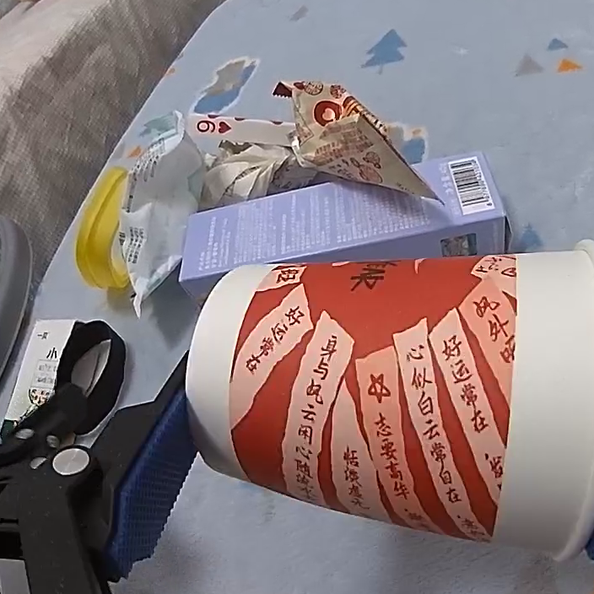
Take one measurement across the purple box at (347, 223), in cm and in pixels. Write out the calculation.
Real span ≈ 15.0 cm
Endpoints: (183, 248), (500, 200)
Apparent span = √((500 − 183)² + (248 − 200)²) = 321 px
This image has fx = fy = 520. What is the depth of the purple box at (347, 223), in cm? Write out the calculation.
Depth = focal length × real span ÷ apparent span = 520 × 15.0 ÷ 321 = 24.3 cm
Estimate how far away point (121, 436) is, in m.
0.082
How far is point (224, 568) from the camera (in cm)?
17.5
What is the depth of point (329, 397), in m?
0.087
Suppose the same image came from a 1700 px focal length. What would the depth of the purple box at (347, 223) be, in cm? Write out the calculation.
Depth = focal length × real span ÷ apparent span = 1700 × 15.0 ÷ 321 = 79.4 cm
